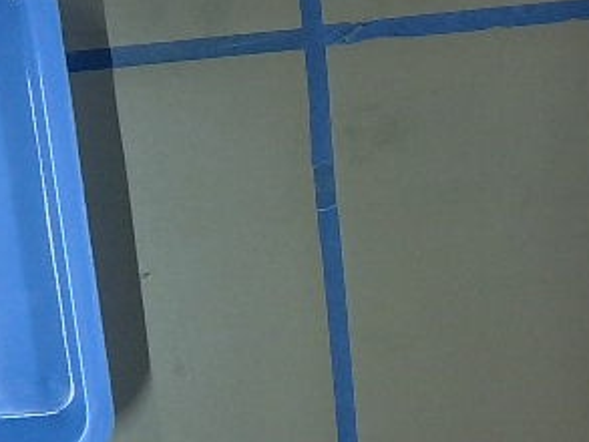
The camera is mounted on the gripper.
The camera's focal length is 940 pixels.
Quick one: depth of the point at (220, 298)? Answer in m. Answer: Close to 0.473 meters.
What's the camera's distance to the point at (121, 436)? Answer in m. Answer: The depth is 0.491 meters.
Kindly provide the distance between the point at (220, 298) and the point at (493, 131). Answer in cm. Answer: They're about 15.8 centimeters apart.
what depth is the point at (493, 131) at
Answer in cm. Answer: About 45.3 centimeters from the camera.
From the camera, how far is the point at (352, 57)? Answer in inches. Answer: I'd say 17.5 inches.
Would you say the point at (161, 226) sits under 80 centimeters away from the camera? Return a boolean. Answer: true
